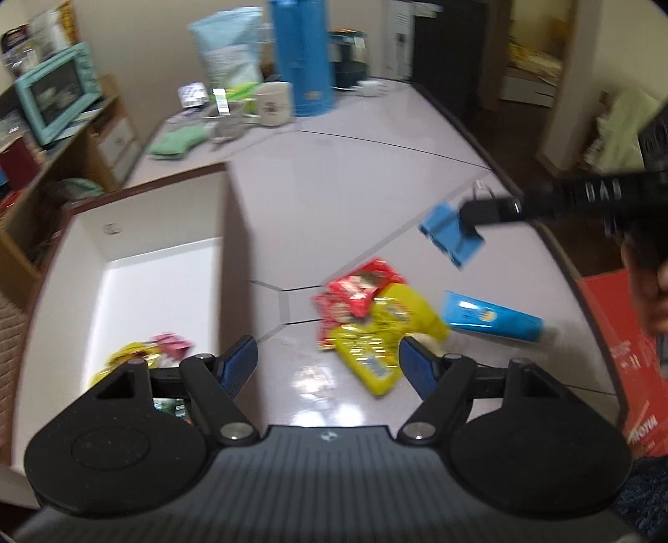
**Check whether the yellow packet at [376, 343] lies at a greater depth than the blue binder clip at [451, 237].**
yes

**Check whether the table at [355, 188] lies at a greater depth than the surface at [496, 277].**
yes

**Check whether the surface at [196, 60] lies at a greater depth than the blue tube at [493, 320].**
yes

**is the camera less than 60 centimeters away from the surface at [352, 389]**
yes

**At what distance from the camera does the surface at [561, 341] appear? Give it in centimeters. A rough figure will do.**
29 centimeters

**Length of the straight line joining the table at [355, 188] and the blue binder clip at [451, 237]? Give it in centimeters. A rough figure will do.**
29 centimeters

